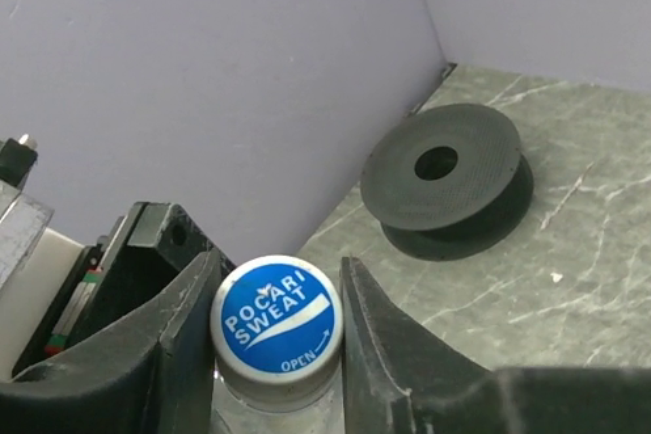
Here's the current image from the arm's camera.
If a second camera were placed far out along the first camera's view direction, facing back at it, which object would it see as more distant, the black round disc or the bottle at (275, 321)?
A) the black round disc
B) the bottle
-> B
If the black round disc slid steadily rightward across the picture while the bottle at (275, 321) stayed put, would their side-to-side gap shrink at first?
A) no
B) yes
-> A
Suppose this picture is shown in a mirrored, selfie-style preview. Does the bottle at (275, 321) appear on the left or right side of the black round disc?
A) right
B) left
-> A
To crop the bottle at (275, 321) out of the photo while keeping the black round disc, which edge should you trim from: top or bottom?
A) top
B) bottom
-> B
